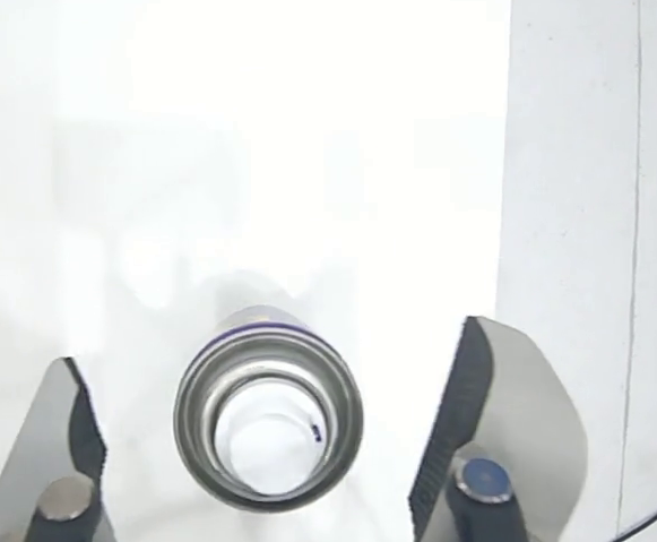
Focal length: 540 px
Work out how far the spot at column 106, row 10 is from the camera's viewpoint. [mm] 202mm
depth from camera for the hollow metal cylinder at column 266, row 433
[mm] 103mm
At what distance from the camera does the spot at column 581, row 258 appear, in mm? 853mm
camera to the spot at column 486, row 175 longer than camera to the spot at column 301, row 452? Yep
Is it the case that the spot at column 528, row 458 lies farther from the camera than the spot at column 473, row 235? Nope
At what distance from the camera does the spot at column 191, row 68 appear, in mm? 206mm
